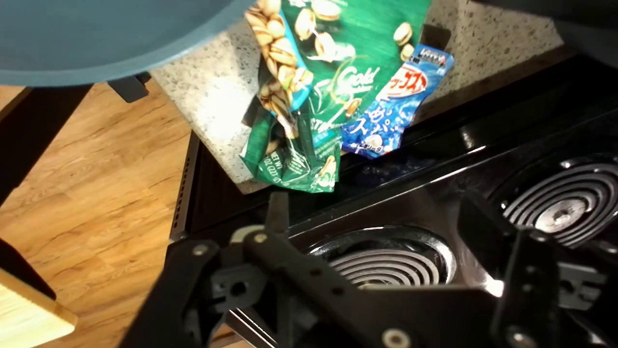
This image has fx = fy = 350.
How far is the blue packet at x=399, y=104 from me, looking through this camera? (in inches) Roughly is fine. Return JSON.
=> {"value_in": 13}
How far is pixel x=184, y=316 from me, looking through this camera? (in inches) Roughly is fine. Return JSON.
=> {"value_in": 3}
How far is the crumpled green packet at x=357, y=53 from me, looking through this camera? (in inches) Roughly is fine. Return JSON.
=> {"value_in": 10}
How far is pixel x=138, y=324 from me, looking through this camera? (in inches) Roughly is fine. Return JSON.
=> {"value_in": 3}
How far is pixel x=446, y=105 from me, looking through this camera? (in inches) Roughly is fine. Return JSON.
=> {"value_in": 14}
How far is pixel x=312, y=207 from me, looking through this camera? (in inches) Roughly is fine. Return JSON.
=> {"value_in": 14}
